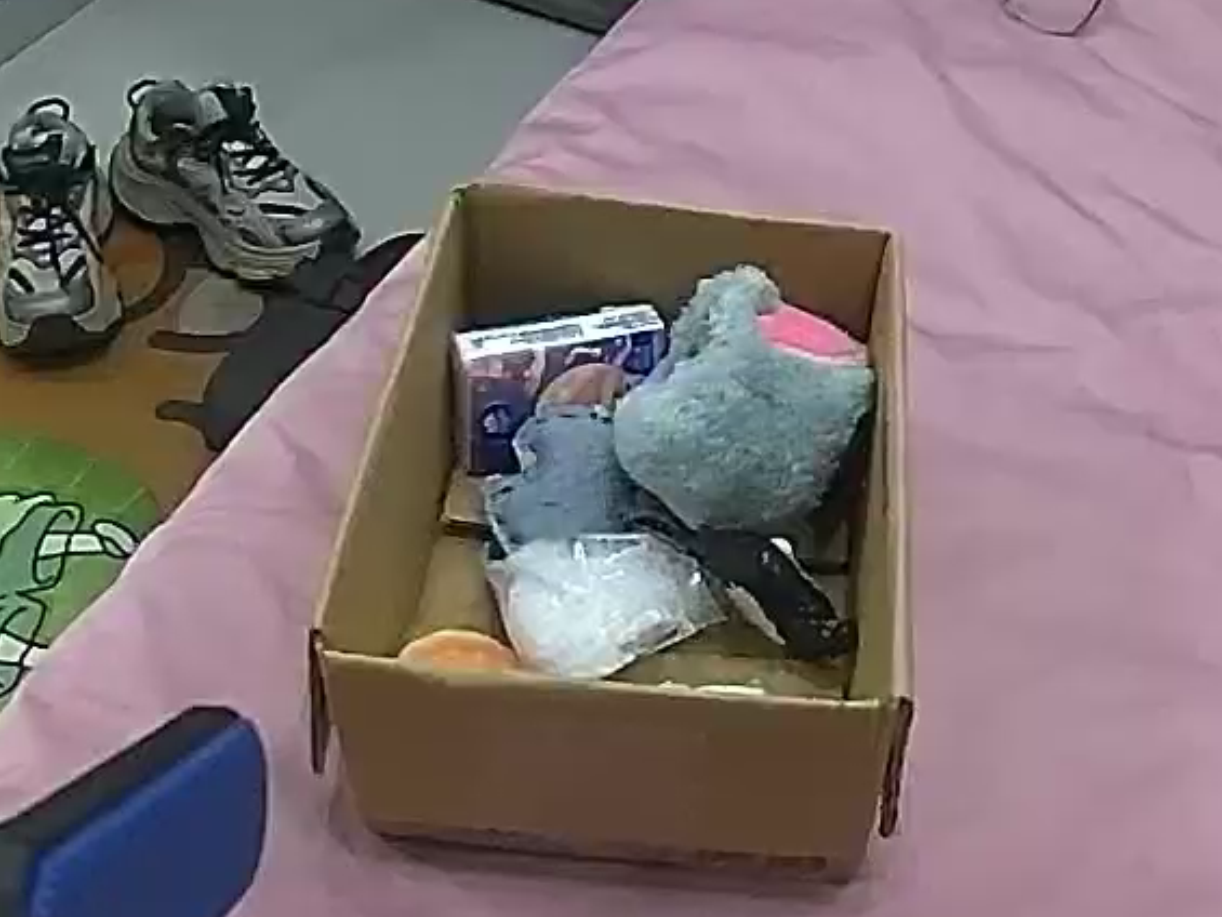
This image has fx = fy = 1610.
Query: What gripper opening do I need for the fuzzy grey plush toy at 734,431 (centimetres)? Roughly is fine.
Result: about 6cm
Query: Which one is less deep in the scene, the open-topped corrugated cardboard box at 723,753 or the fuzzy grey plush toy at 734,431?
Result: the open-topped corrugated cardboard box
